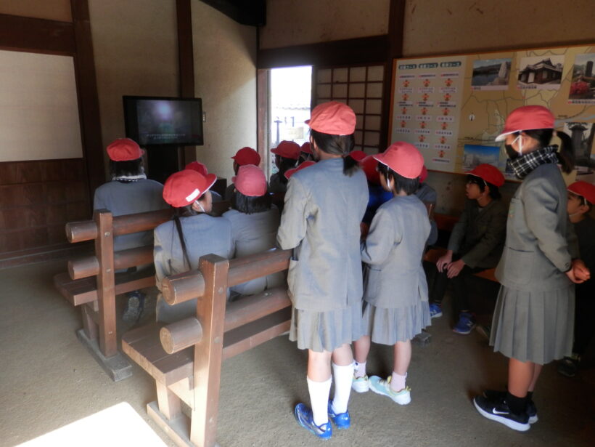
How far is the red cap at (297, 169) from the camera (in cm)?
223.0
